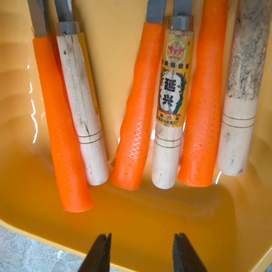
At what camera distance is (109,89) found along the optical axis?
0.608 feet

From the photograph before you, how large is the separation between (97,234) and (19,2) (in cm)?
19.7

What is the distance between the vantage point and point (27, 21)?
0.560 feet

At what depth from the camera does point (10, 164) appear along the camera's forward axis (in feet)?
0.684

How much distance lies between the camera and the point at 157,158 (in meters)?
0.181

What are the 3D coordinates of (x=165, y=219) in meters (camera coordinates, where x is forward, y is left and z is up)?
(0.220, -0.031, -0.079)

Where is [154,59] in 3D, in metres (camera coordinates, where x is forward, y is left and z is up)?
(0.156, -0.014, 0.054)

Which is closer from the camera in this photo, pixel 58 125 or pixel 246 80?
pixel 246 80

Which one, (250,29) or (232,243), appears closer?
(250,29)

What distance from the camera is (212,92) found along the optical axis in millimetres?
156

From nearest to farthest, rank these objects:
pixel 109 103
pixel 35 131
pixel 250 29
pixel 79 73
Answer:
1. pixel 250 29
2. pixel 79 73
3. pixel 109 103
4. pixel 35 131

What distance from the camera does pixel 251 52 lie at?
134 mm

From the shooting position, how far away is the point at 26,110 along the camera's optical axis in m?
0.207

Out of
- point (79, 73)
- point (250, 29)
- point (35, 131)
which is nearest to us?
point (250, 29)

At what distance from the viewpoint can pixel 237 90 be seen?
147mm

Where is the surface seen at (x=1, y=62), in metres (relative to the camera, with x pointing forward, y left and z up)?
(0.170, 0.110, 0.057)

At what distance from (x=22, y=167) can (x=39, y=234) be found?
0.065m

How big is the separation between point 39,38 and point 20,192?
13.5 centimetres

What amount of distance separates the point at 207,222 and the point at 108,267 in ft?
0.456

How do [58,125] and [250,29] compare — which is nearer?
[250,29]

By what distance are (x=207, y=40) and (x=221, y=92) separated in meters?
0.040

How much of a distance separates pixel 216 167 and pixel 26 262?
1.167 ft

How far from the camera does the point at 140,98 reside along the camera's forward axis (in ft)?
0.555
